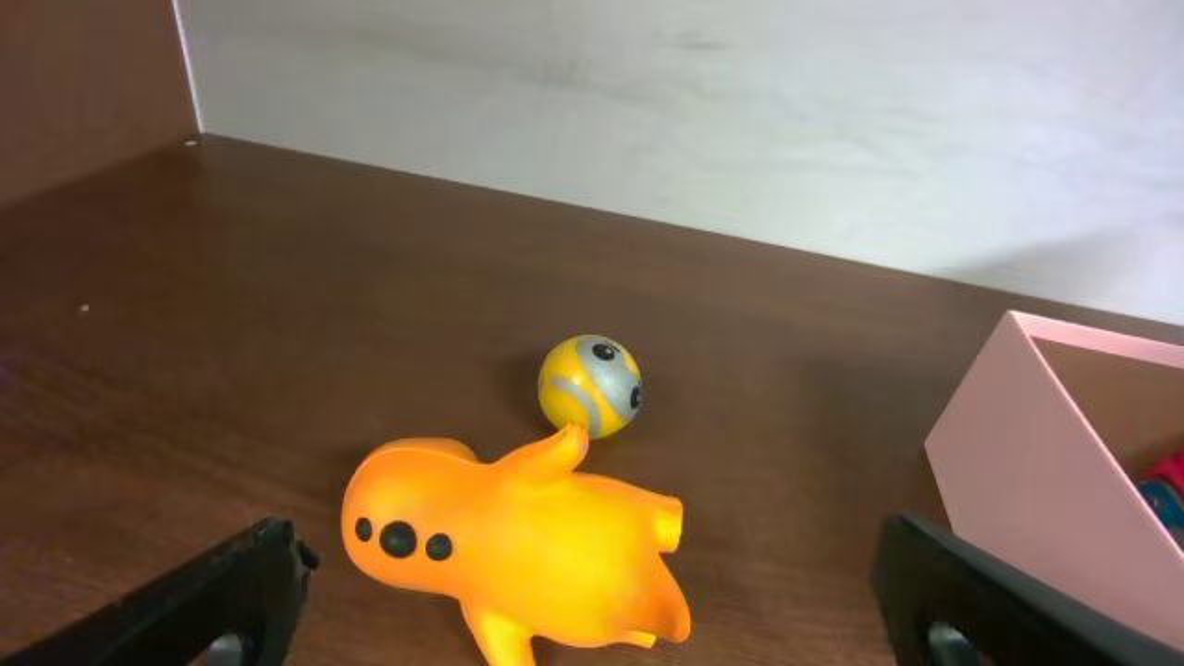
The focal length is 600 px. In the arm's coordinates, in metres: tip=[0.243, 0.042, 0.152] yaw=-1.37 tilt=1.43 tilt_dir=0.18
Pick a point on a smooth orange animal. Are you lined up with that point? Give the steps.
Smooth orange animal: at (518, 554)
Going straight down, the gripper lands: below the image
Gap right in the image ≈ -0.013 m
Gap up in the image ≈ 0.073 m
Image right, in the arm's axes = (cos(yaw), sin(yaw)) = (cos(-1.37), sin(-1.37)) = (0.199, -0.980)
Image up, in the arm's axes = (-sin(yaw), cos(yaw)) = (0.980, 0.199)
Move = gap right * image right + gap up * image up = -0.013 * (0.199, -0.980) + 0.073 * (0.980, 0.199) = (0.069, 0.027) m
Goal = tip + move = (0.243, 0.042) + (0.069, 0.027) = (0.312, 0.069) m
Distance to move = sqrt(0.069^2 + 0.027^2) = 0.074 m
Lined up (within 0.02 m)? 0.074 >= 0.02, so no
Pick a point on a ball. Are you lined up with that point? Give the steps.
Ball: at (591, 385)
Going straight down, the gripper lands: below the image
Gap right in the image ≈ 0.013 m
Gap up in the image ≈ 0.179 m
Image right, in the arm's axes = (cos(yaw), sin(yaw)) = (cos(-1.37), sin(-1.37)) = (0.199, -0.980)
Image up, in the arm's axes = (-sin(yaw), cos(yaw)) = (0.980, 0.199)
Move = gap right * image right + gap up * image up = 0.013 * (0.199, -0.980) + 0.179 * (0.980, 0.199) = (0.178, 0.023) m
Goal = tip + move = (0.243, 0.042) + (0.178, 0.023) = (0.421, 0.065) m
Distance to move = sqrt(0.178^2 + 0.023^2) = 0.179 m
Lined up (within 0.02 m)? 0.179 >= 0.02, so no
